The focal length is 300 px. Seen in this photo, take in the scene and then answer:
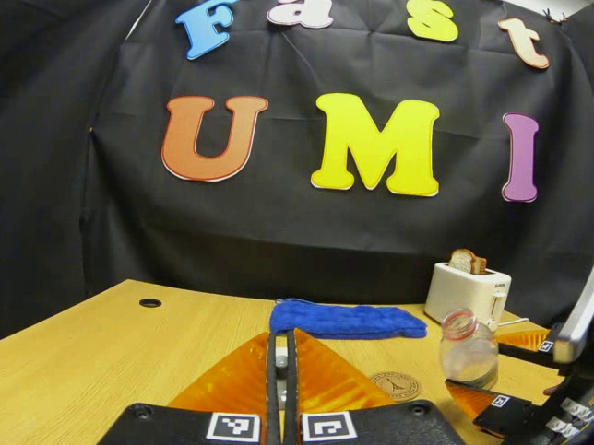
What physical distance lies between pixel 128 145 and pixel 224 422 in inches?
35.79

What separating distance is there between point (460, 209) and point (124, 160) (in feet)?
3.21

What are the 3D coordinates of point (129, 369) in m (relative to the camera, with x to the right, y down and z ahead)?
(-0.245, 0.253, 0.335)

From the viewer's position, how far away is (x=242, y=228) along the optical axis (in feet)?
2.48

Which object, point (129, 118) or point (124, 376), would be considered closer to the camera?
point (124, 376)

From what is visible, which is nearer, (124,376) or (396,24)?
(124,376)

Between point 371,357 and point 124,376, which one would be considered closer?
point 124,376

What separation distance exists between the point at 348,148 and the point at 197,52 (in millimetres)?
622

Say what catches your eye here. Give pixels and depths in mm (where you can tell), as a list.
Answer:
- bottle (469, 349)
- round brown coaster (395, 384): 383 mm

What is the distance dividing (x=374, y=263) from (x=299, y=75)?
2.092 feet

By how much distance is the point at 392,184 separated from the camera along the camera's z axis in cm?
74.3

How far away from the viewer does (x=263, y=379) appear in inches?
4.02

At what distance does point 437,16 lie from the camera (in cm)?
69.0

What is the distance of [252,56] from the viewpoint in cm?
77.2

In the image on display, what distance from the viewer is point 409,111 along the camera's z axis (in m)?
0.73

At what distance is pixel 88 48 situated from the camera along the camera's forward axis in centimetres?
61.2

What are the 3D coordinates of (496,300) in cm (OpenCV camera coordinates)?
(43.1, 19.4, 50.8)

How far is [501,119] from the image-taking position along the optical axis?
2.263ft
